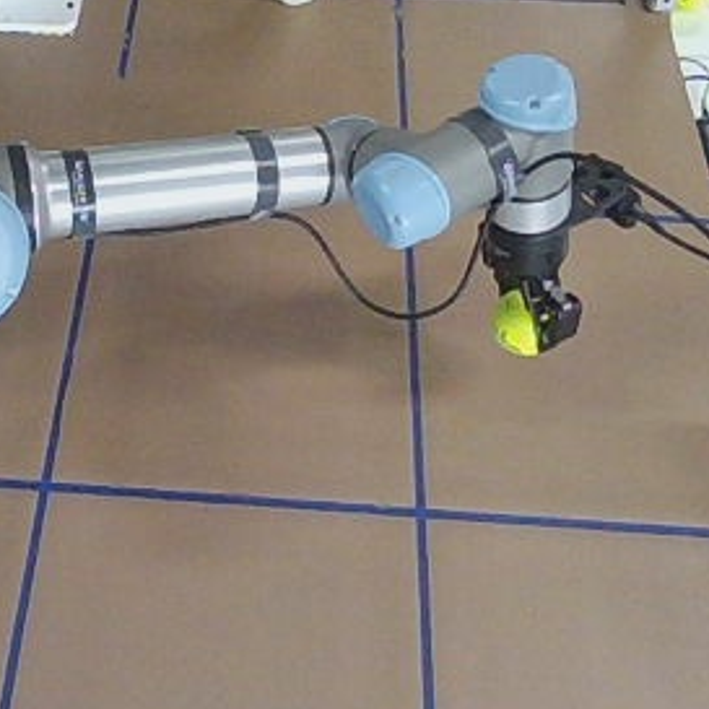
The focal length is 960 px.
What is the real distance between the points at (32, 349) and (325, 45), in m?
0.617
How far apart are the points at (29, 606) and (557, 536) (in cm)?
54.3
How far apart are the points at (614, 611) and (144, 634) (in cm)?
46.7
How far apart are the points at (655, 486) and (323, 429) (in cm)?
35.8
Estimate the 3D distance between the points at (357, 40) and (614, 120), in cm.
37.6
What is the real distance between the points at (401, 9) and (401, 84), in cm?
15.8
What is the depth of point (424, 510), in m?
1.009
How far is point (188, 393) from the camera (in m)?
1.086
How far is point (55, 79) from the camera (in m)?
1.361
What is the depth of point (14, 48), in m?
1.397
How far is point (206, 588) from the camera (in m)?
0.963
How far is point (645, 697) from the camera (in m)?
0.908
